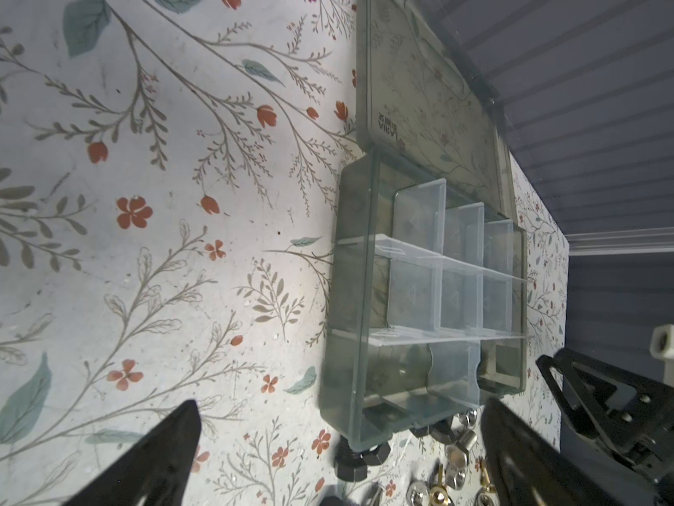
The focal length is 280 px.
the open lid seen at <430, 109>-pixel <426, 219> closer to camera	Pixel <426, 219>.
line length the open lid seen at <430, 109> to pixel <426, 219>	16.5 centimeters.
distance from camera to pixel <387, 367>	26.9 centimeters.
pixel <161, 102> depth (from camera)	16.4 centimeters.
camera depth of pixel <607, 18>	32.2 centimeters.
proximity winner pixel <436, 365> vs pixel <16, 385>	Pixel <16, 385>.
